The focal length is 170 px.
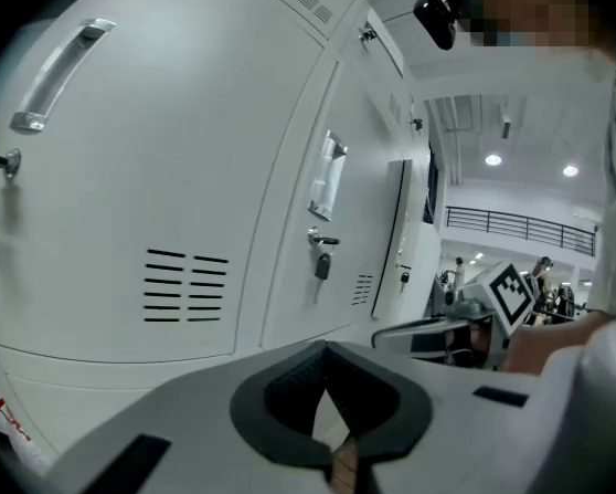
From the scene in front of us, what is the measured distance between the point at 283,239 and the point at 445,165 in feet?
24.227

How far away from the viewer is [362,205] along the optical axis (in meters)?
0.264

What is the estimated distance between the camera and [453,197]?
5.381 meters

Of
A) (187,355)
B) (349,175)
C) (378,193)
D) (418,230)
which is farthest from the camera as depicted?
(418,230)

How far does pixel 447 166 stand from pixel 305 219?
25.523 feet

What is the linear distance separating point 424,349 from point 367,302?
0.214 meters

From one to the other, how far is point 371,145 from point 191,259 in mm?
313

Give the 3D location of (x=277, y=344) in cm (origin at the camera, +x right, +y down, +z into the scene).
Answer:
(-3.8, 11.6, 18.1)

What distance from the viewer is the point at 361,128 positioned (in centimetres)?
23.7

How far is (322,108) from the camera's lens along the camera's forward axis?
0.181m

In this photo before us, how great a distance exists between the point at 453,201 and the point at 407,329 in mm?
8067

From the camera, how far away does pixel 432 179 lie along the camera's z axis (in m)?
4.588

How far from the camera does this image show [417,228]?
0.534m

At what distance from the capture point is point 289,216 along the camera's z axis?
17.8 centimetres

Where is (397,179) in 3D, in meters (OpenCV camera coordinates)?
(0.217, -0.169, 0.362)

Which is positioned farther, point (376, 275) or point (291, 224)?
point (376, 275)

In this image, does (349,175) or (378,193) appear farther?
(378,193)

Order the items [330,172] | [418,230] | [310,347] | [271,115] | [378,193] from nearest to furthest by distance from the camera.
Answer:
[310,347]
[271,115]
[330,172]
[378,193]
[418,230]

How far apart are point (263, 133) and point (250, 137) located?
1.5 cm

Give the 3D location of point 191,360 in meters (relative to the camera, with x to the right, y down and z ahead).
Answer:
(-0.114, 0.105, 0.122)

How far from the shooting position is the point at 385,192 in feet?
1.058

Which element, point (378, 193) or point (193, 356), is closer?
point (193, 356)

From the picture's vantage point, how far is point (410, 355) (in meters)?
0.131
